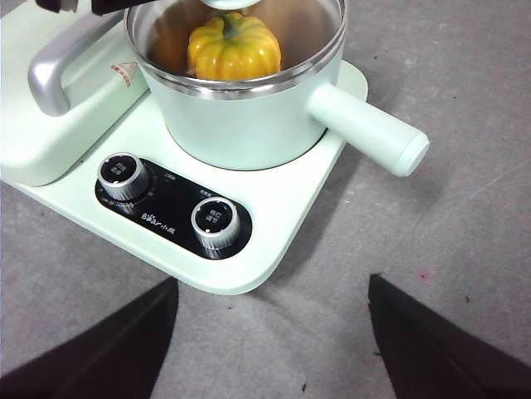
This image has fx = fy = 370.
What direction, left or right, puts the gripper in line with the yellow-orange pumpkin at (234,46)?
left
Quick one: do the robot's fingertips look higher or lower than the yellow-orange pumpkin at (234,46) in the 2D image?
lower
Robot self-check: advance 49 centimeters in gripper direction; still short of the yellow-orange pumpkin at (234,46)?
no
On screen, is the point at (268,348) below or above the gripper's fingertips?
below
